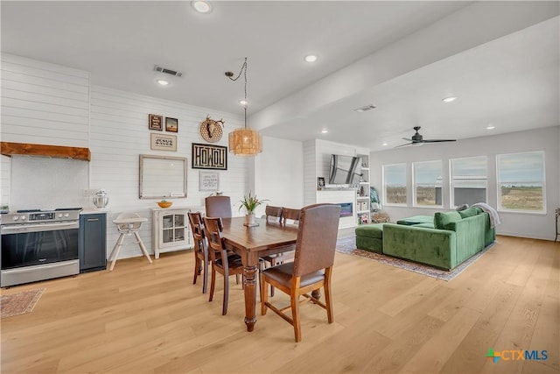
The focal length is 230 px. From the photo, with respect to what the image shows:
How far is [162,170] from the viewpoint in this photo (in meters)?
4.54

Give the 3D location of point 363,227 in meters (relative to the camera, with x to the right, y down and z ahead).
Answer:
(1.69, 0.81, 4.72)

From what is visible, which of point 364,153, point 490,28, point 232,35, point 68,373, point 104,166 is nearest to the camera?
point 68,373

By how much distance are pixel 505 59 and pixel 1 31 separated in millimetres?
5594

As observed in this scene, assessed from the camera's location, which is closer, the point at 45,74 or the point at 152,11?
the point at 152,11

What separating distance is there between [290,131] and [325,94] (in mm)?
2050

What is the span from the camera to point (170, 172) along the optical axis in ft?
15.2

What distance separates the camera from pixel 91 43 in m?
2.84

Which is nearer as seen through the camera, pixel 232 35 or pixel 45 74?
pixel 232 35

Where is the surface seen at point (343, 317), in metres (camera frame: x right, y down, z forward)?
(0.61, 1.26, 2.26)

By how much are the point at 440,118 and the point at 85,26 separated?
5873 millimetres

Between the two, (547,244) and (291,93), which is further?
(547,244)

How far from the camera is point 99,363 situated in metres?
1.69

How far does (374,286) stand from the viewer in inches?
117

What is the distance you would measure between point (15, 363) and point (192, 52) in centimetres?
337

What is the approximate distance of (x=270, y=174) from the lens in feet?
19.8

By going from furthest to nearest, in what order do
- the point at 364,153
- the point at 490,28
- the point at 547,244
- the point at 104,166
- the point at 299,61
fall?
1. the point at 364,153
2. the point at 547,244
3. the point at 104,166
4. the point at 299,61
5. the point at 490,28

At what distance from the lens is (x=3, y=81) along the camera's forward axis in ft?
10.2

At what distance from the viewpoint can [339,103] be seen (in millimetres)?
3652

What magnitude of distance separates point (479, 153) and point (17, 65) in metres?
9.84

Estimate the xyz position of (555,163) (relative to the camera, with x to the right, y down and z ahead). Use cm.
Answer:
(647, -56, 549)

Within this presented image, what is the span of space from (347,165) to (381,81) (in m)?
4.53

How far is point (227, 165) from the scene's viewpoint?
210 inches
